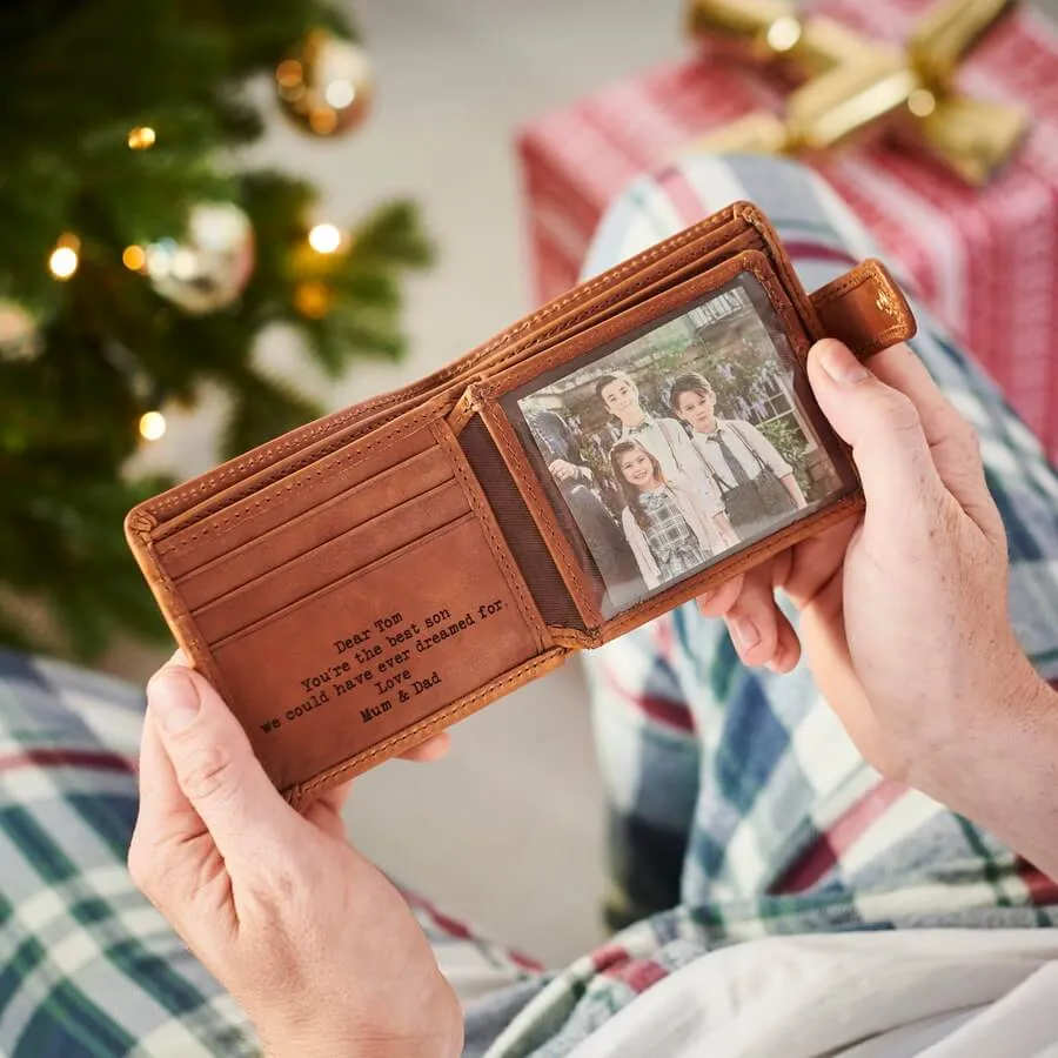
- Hey, which is nearer the camera, the gold christmas ornament @ [205, 260] or the family photograph?
- The family photograph
- Tell me the actual length of the tan leather wallet @ [514, 502]. Round it.
- Roughly 25 centimetres
- How far away from the viewer does the tan leather wallet @ [514, 502] sit? Round it.
- Roughly 57 centimetres
- Determine the physical width of the family photograph. Round it.
- Roughly 9 centimetres
- Estimate the real-world distance between the family photograph @ [681, 446] and the tan leather wallet @ [514, 502]. Round it.
- Roughly 6 centimetres
- Can the hand, opened 4 centimetres, get around the gold christmas ornament @ [205, 260]?
- No
